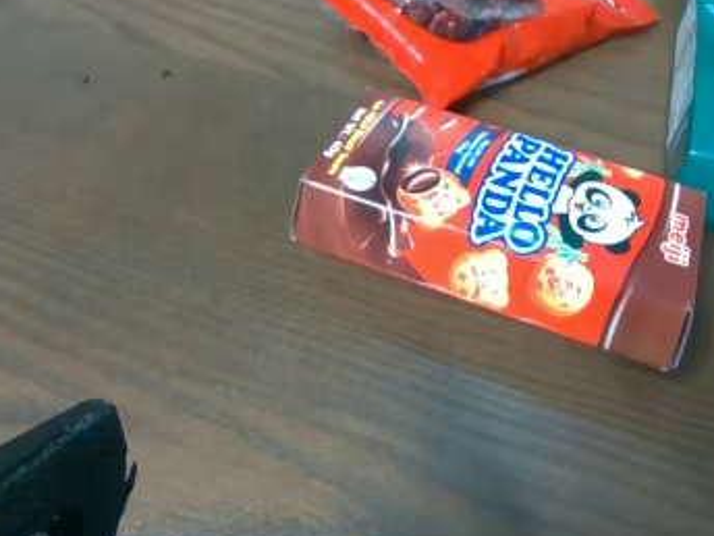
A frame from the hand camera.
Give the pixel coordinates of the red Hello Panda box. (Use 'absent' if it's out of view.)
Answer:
(499,225)
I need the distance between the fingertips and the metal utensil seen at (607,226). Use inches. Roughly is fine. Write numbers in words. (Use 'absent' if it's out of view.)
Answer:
absent
